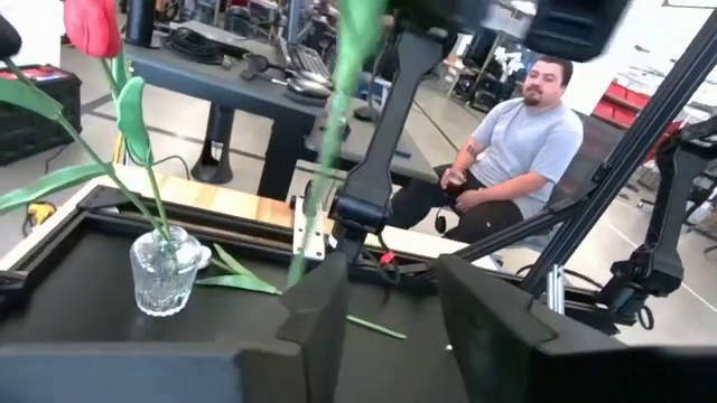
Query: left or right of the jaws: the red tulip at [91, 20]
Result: left
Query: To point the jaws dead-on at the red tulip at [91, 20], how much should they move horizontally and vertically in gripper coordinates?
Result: 17.2 centimeters to the left / 8.6 centimeters up
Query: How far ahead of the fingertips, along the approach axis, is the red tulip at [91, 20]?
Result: 14.1 centimeters
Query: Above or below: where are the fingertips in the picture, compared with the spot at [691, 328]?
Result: above
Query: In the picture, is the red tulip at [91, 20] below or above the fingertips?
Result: above
